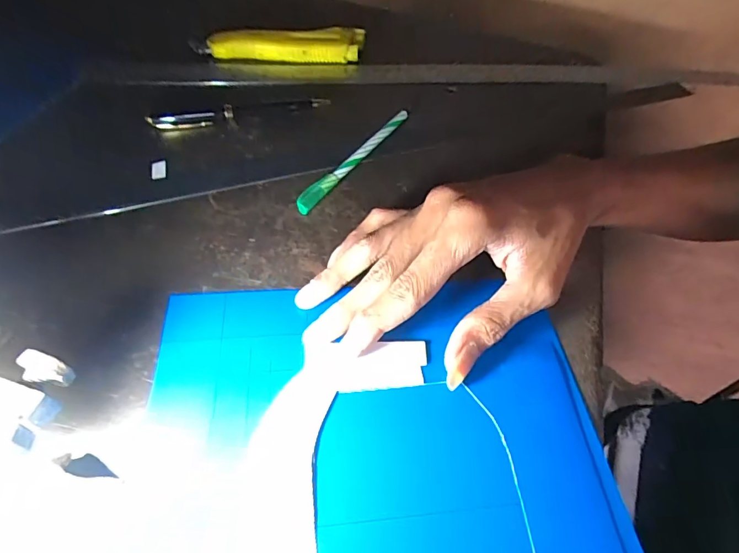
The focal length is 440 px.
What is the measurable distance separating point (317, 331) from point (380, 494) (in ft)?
0.262

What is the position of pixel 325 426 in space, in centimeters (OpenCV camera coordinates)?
(-2.0, 7.0, 20.5)

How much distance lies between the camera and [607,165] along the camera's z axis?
27.1cm

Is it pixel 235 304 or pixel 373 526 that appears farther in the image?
pixel 235 304

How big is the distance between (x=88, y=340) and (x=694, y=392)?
1.156 m

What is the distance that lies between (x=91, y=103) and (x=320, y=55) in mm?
195

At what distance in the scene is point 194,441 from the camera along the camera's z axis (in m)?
0.198

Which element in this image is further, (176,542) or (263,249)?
(263,249)

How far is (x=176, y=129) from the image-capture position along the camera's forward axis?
33.0 centimetres

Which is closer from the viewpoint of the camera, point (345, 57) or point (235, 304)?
point (235, 304)

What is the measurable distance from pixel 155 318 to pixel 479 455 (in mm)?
176

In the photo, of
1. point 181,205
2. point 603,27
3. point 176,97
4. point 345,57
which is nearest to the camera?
point 181,205

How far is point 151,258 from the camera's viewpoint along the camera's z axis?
25.6cm

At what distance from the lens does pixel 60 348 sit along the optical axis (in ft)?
0.711

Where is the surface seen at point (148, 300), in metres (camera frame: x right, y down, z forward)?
(-0.119, 0.013, 0.237)

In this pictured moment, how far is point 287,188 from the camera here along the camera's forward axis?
0.301m

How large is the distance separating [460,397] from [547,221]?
9.9 centimetres

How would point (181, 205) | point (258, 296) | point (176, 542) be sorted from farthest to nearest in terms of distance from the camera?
point (181, 205), point (258, 296), point (176, 542)

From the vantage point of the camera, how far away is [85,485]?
0.186 m

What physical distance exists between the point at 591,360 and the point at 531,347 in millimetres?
34

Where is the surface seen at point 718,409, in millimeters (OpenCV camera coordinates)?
(281, 107, 353)

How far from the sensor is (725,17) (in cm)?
59.0

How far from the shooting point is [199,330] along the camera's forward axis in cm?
22.8
